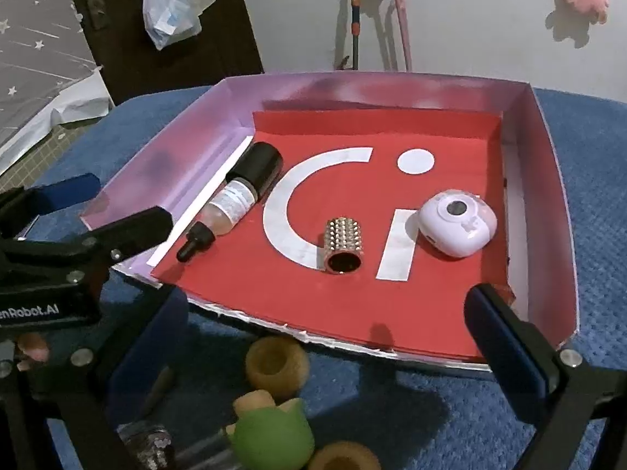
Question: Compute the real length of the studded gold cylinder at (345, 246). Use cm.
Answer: 3.7 centimeters

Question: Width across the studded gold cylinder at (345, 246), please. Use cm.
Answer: 2.3 centimeters

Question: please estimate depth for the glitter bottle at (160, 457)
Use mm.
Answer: 121 millimeters

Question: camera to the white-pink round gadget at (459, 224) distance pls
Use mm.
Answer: 196 millimeters

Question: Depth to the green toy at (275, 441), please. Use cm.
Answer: 11.9 centimeters

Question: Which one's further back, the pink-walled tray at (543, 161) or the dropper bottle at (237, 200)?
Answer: the dropper bottle

